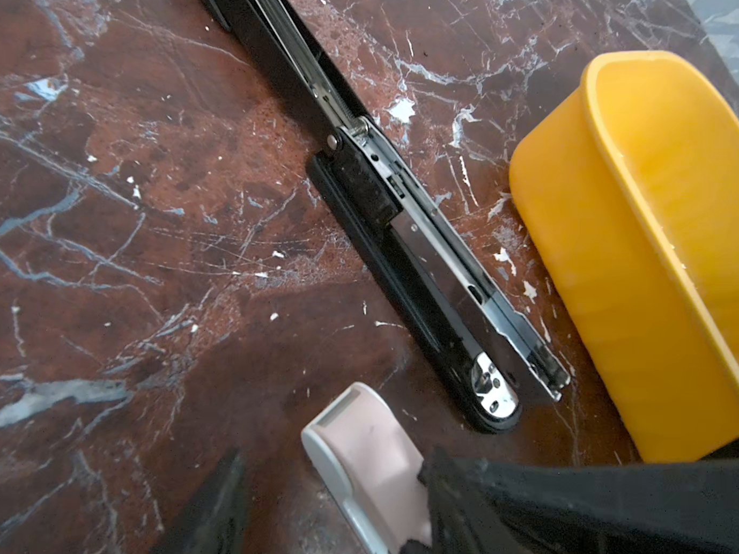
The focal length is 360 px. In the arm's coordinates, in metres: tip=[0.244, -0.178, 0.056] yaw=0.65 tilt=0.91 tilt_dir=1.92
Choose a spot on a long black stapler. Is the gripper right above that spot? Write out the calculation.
Long black stapler: pixel (496, 366)
Spot straight below the gripper: (286, 456)
Gap right in the image ≈ 0.084 m
Gap up in the image ≈ 0.031 m
Image right, in the arm's axes = (cos(yaw), sin(yaw)) = (cos(0.65), sin(0.65)) = (0.796, 0.605)
Image up, in the arm's axes = (-sin(yaw), cos(yaw)) = (-0.605, 0.796)
Move = gap right * image right + gap up * image up = 0.084 * (0.796, 0.605) + 0.031 * (-0.605, 0.796) = (0.048, 0.075) m
Goal = tip + move = (0.244, -0.178) + (0.048, 0.075) = (0.292, -0.103) m
Distance to move = sqrt(0.048^2 + 0.075^2) = 0.089 m
Lined up (within 0.02 m)? 0.089 >= 0.02, so no
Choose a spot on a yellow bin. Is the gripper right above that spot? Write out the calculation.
Yellow bin: pixel (664, 270)
Spot straight below the gripper: (286, 456)
Gap right in the image ≈ 0.146 m
Gap up in the image ≈ 0.066 m
Image right, in the arm's axes = (cos(yaw), sin(yaw)) = (cos(0.65), sin(0.65)) = (0.796, 0.605)
Image up, in the arm's axes = (-sin(yaw), cos(yaw)) = (-0.605, 0.796)
Move = gap right * image right + gap up * image up = 0.146 * (0.796, 0.605) + 0.066 * (-0.605, 0.796) = (0.076, 0.141) m
Goal = tip + move = (0.244, -0.178) + (0.076, 0.141) = (0.320, -0.037) m
Distance to move = sqrt(0.076^2 + 0.141^2) = 0.160 m
Lined up (within 0.02 m)? 0.160 >= 0.02, so no
